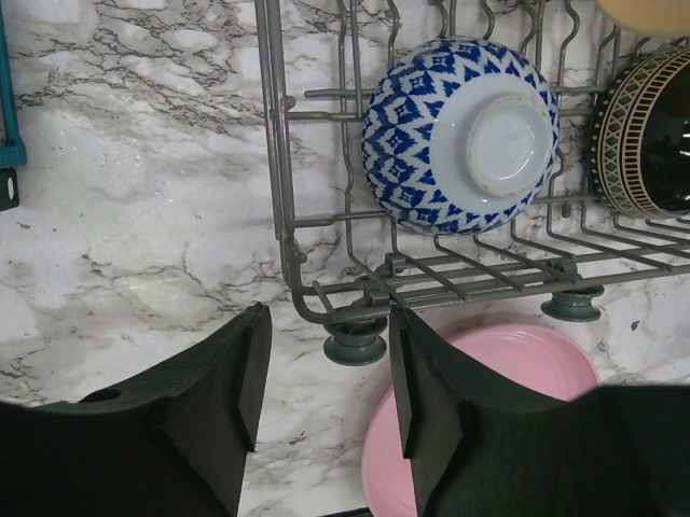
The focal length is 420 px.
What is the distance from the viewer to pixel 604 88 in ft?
0.900

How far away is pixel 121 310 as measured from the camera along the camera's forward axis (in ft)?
0.826

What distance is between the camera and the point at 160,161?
23.4 cm

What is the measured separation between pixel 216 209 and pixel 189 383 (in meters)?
0.184

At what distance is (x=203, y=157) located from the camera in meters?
0.239

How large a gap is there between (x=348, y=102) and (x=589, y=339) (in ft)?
0.891

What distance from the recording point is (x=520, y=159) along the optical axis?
0.210 metres

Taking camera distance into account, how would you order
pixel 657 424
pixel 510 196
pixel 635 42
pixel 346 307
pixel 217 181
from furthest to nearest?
1. pixel 635 42
2. pixel 217 181
3. pixel 510 196
4. pixel 346 307
5. pixel 657 424

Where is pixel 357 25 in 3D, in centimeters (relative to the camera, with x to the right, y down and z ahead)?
(0.5, -13.4, 23.5)

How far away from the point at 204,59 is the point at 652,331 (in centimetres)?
40.3

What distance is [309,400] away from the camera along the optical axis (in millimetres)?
300

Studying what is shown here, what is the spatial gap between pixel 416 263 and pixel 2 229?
8.93 inches

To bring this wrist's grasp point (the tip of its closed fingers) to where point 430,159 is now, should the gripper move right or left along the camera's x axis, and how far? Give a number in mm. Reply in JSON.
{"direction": "right", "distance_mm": 47}

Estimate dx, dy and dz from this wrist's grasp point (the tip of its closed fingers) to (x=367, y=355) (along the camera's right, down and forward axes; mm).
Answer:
(15, 22, 37)

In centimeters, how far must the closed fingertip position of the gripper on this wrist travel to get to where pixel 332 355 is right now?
4.6

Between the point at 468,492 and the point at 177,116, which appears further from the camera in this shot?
the point at 177,116

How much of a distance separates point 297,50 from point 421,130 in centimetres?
8.8

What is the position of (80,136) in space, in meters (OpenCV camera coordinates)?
(-0.142, -0.068, 0.221)

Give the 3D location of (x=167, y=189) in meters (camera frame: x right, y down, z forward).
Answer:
(-0.103, -0.042, 0.239)

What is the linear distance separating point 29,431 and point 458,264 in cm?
27.6

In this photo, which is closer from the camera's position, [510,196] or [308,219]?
[510,196]

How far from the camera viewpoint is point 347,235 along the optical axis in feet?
0.879

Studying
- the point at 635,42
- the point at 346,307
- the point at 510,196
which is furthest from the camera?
the point at 635,42

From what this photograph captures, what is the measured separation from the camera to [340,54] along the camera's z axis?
0.239m

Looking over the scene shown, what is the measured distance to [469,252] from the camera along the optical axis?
0.297 m

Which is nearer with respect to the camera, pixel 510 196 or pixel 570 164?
pixel 510 196

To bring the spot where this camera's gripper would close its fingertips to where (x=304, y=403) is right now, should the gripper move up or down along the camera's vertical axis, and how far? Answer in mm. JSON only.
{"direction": "down", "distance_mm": 80}
